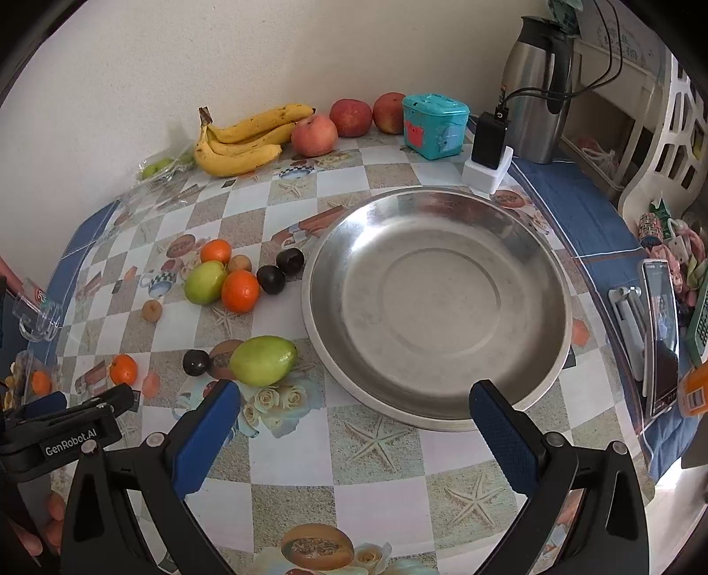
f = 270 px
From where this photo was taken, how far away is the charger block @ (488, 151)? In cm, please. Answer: 26.2 cm.
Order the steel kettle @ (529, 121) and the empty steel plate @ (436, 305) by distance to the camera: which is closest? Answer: The empty steel plate.
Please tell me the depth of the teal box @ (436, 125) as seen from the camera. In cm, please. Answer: 28.8 cm.
